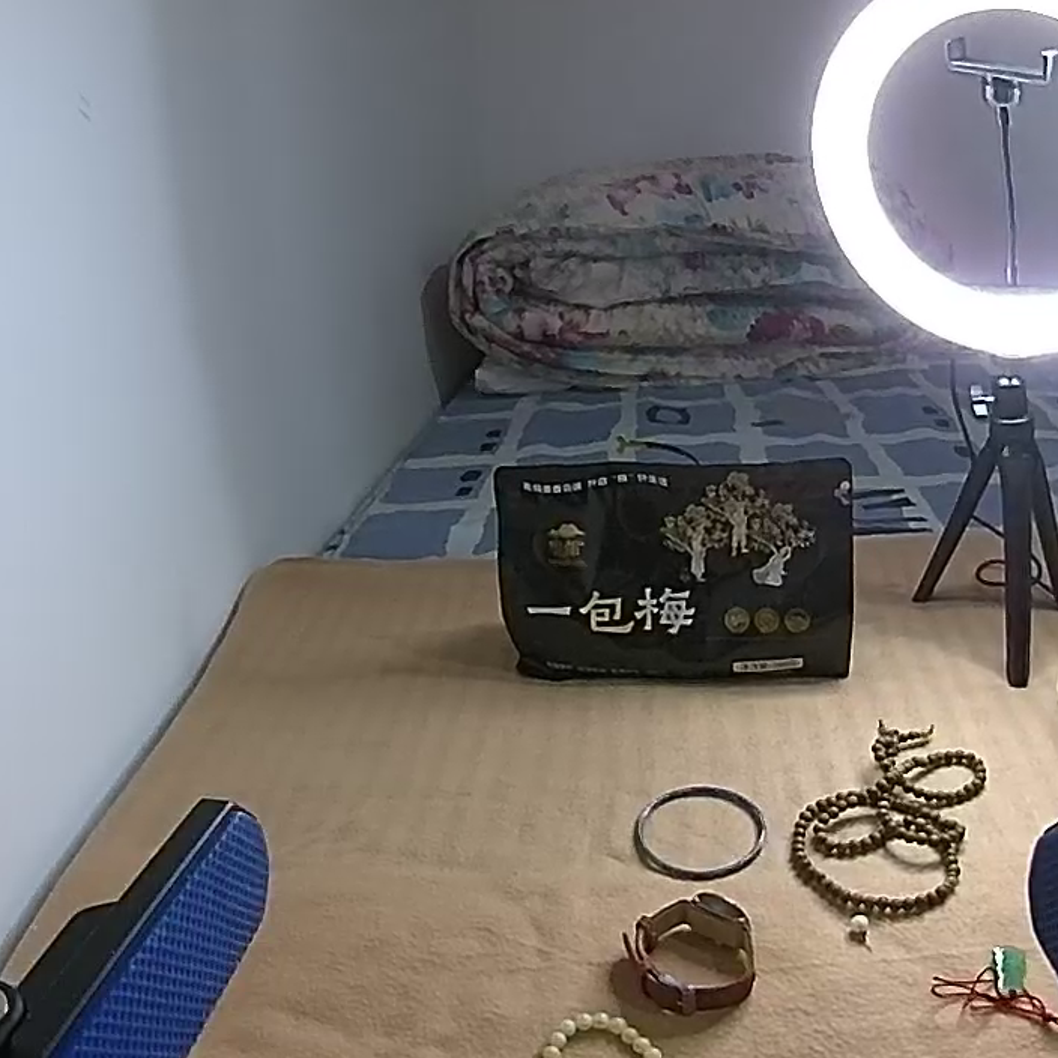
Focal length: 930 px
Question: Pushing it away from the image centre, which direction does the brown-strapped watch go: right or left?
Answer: right

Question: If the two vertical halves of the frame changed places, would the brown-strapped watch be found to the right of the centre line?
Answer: no

